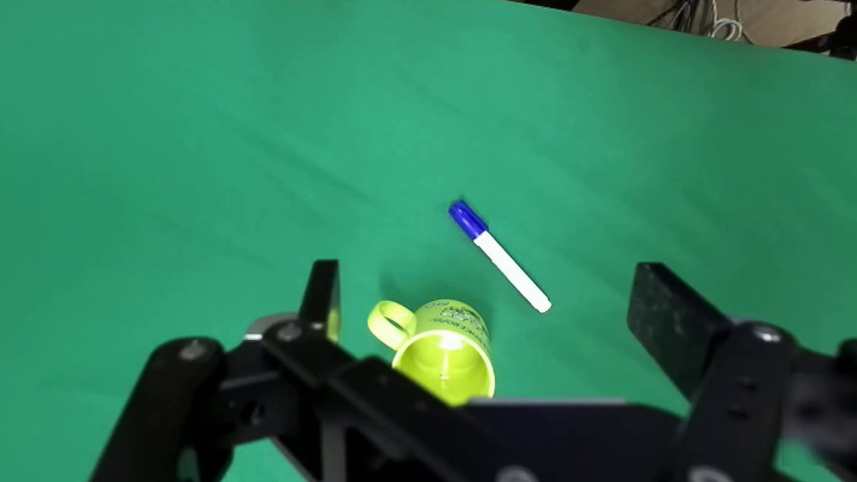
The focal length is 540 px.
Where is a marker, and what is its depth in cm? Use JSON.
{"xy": [464, 216], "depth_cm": 50.1}
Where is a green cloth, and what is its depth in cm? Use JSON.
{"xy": [224, 118], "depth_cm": 54.0}
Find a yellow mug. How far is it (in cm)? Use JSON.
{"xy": [428, 362], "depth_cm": 53.5}
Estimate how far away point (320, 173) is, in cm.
53.2
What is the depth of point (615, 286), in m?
0.508
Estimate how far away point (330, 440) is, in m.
0.098
